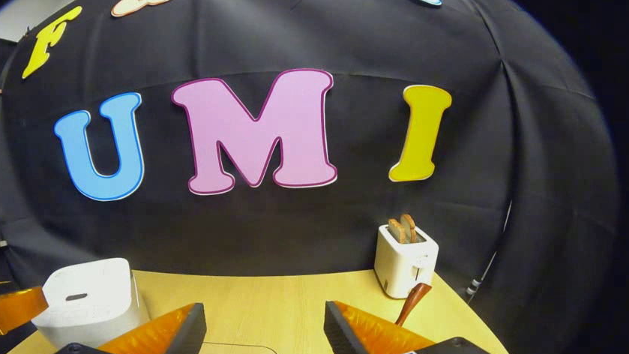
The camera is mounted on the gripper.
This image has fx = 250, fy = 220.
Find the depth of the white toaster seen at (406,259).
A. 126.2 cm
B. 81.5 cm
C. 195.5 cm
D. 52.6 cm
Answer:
D
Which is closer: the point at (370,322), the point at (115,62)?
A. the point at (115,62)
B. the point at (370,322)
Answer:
B
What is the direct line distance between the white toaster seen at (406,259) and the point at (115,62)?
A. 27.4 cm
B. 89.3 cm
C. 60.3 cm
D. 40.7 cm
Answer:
B
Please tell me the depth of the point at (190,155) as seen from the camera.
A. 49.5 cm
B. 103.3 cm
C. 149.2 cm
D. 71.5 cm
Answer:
A
